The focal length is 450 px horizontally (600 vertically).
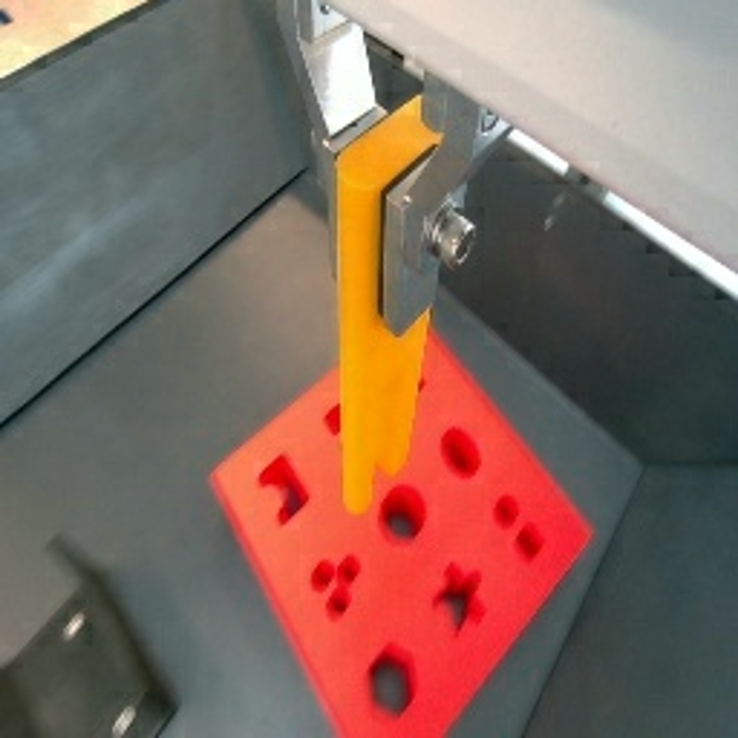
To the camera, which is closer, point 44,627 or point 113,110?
point 44,627

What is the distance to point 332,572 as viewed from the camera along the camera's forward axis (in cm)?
35.8

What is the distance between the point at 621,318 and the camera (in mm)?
415

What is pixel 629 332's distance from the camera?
414 mm

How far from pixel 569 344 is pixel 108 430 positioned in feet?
1.559

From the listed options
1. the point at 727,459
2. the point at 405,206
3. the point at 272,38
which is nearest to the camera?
the point at 405,206

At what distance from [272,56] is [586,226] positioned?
0.431 meters

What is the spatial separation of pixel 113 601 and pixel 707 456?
533mm

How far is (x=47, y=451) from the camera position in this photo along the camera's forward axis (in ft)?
1.454

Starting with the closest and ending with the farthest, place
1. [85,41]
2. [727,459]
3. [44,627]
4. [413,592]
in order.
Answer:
[413,592], [44,627], [727,459], [85,41]

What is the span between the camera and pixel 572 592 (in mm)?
398

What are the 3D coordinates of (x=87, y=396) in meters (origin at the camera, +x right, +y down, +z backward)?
(-0.287, 0.022, -0.470)

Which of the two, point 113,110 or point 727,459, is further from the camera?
point 113,110

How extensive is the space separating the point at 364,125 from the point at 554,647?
376 millimetres

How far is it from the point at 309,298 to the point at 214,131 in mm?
202

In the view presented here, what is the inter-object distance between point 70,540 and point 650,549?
51.7 centimetres

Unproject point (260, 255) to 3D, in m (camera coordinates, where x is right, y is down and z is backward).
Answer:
(-0.123, -0.106, -0.557)

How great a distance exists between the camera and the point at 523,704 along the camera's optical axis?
0.361 meters

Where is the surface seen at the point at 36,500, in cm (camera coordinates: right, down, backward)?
(-30.8, 9.4, -42.3)

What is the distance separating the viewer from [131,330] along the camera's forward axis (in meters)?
0.506

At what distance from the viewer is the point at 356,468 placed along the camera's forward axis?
21.3cm

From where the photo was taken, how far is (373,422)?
0.639ft

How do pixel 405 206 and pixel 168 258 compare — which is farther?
pixel 168 258
